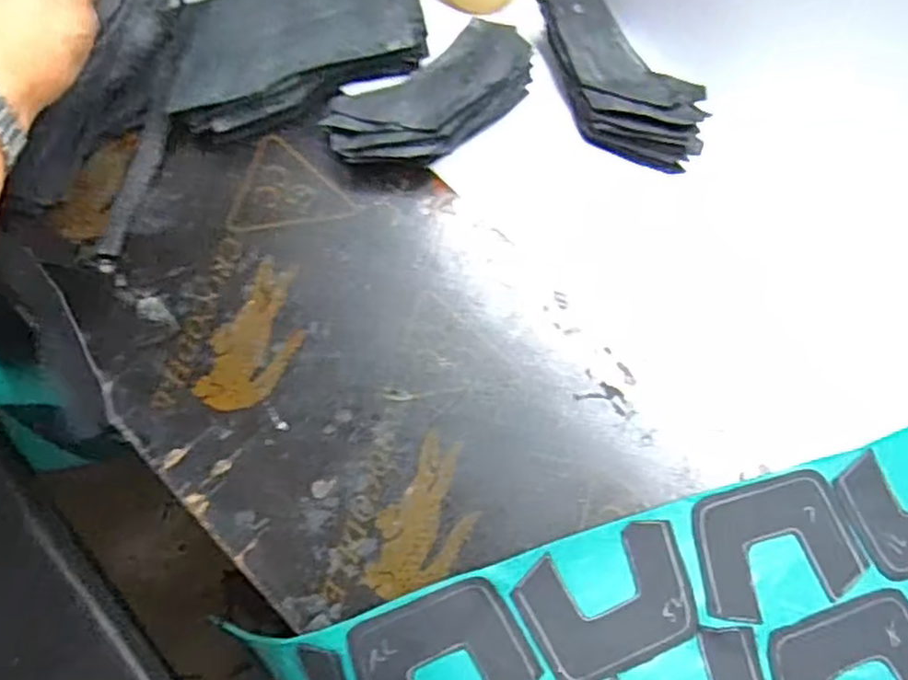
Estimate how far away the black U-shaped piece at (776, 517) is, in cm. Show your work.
Edge pixels: (707, 607), (861, 558)
Real size ~ 10.1 cm
Size in the image = sqrt((861 - 707)**2 + (607 - 558)**2) = 162 px
Focal length ~ 700 px
Distance = focal length * real size / size in the image = 700 * 10.1 / 162 = 43.6 cm
